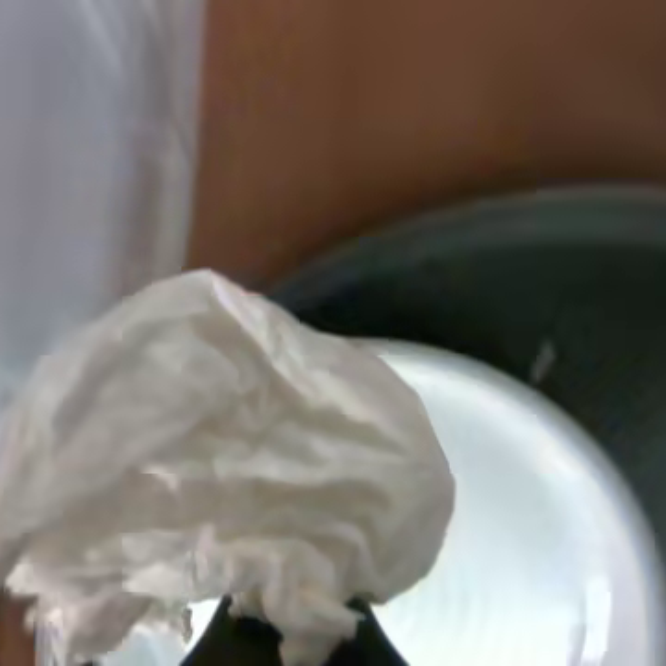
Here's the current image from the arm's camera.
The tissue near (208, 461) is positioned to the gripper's left.
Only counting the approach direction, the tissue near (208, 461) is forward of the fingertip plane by 0.011 metres.
